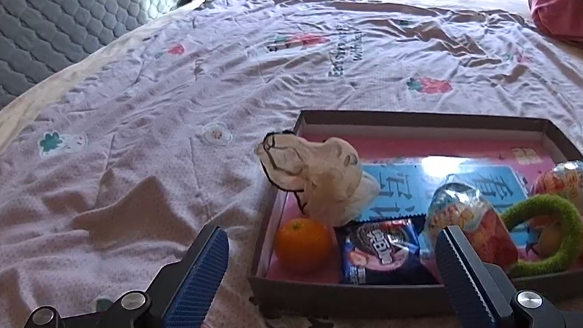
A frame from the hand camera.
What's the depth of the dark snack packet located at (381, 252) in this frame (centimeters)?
20.9 cm.

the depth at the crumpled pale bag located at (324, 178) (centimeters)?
22.9 cm.

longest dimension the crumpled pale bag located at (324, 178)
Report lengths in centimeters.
8.1 cm.

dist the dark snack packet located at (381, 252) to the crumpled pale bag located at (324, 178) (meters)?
0.061 m.

